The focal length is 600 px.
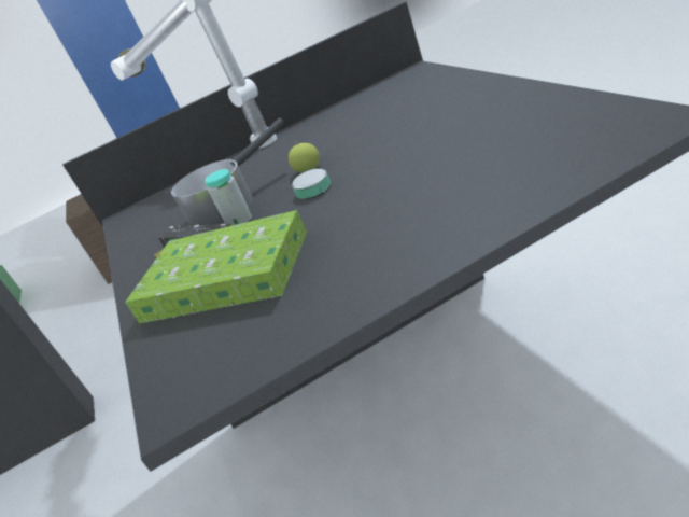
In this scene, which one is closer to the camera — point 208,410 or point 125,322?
point 208,410

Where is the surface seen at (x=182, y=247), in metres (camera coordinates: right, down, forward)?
(-0.335, -0.023, 1.251)

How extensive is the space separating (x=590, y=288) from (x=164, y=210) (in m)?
1.492

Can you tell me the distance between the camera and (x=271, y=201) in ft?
4.684

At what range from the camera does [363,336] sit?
2.996 ft

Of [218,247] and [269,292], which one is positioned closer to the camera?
[269,292]

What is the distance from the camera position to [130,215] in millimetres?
1697

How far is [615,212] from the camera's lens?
2490mm

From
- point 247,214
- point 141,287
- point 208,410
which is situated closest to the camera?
point 208,410

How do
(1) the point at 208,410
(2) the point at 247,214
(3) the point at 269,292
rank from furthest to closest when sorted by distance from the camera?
(2) the point at 247,214 → (3) the point at 269,292 → (1) the point at 208,410

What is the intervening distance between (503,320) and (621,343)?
41.2 cm

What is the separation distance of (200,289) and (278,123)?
1.946 ft

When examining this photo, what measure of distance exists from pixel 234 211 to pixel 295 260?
266mm

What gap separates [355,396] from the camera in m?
2.130

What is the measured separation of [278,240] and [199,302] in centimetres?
18.2

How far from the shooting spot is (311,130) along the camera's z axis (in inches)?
69.33

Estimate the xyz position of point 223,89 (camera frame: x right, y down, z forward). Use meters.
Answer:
(-0.353, -0.492, 1.763)

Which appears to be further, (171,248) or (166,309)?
(171,248)

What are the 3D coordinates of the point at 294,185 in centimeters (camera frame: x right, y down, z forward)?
(-11.3, -16.5, 136.8)

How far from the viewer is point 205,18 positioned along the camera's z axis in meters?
1.615

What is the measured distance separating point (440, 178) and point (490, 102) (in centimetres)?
35.7

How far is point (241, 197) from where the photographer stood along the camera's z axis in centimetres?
135.0

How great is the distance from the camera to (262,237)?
3.795 feet
